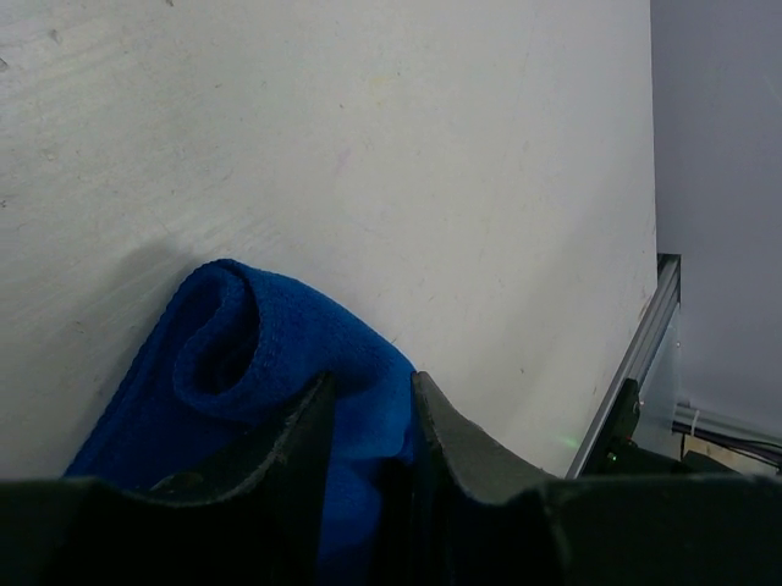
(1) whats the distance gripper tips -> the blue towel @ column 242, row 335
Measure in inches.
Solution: About 1.6 inches.
